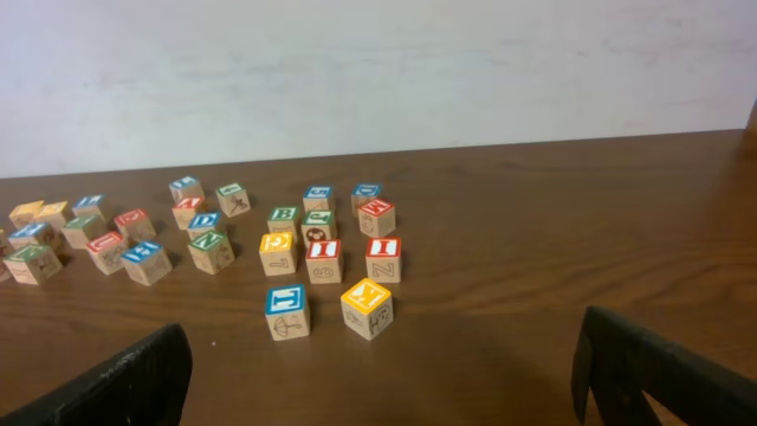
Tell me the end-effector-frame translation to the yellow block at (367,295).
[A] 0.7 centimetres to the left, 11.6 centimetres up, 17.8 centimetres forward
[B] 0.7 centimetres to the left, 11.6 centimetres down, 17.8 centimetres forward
[B]
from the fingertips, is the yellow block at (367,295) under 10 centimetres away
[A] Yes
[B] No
[B]
